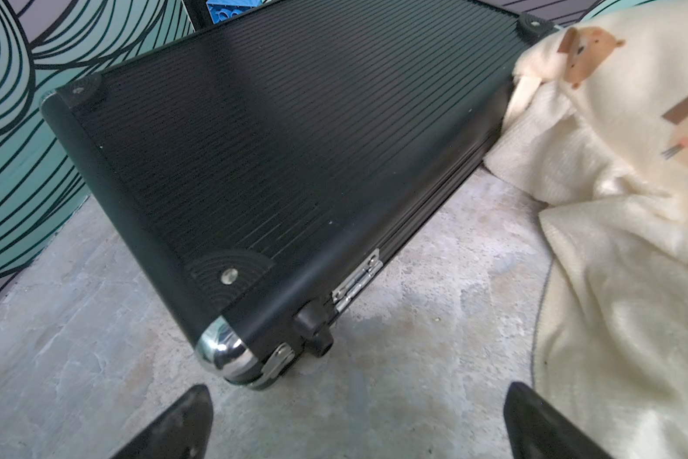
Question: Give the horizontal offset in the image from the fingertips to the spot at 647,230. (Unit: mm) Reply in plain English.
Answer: Roughly 127 mm to the right.

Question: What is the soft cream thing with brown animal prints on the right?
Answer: It is a piece of cream fabric, possibly a blanket or towel.

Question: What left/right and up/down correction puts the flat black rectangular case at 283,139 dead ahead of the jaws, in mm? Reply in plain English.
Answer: Translate 39 mm to the left and 55 mm up.

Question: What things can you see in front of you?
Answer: I can see a black hard case, a cream cloth with animal prints, a grey stone-look surface, a patterned teal and black backdrop, a bit of something blue at the top, and my gripper's fingertips.

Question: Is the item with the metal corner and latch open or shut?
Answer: Shut.

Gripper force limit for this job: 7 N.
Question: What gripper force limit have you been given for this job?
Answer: 7 N.

